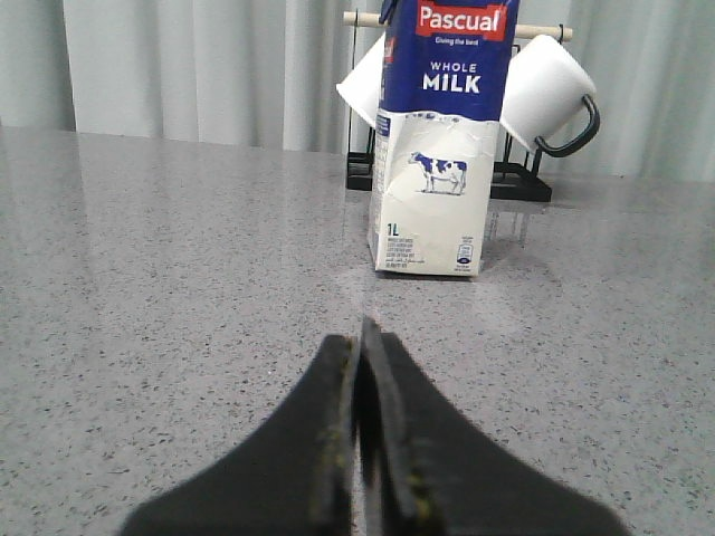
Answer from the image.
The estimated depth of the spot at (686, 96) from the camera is 74.7 cm.
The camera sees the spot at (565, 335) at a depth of 32.6 cm.
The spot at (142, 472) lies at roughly 20.7 cm from the camera.
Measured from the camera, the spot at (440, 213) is 36.5 cm away.
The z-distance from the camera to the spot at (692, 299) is 38.6 cm.
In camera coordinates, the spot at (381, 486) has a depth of 7.9 cm.
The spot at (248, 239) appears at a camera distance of 43.7 cm.
